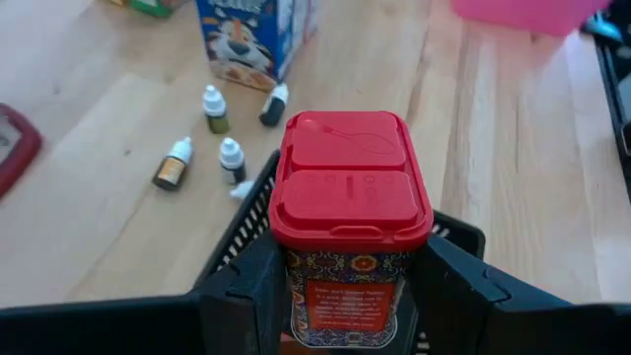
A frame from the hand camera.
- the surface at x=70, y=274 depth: 217 millimetres
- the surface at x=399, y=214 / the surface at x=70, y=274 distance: 241 millimetres
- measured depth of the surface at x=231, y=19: 261 millimetres
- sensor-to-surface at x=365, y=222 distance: 80 millimetres
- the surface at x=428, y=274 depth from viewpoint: 85 millimetres
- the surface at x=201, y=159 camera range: 274 millimetres
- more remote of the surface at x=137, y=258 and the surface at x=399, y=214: the surface at x=137, y=258
